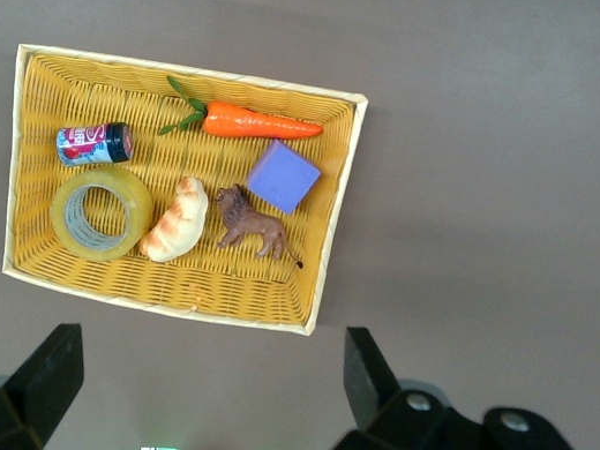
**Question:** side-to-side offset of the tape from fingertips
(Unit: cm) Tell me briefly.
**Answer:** Compared with the fingertips, the tape sits off to the side by 19.7 centimeters left.

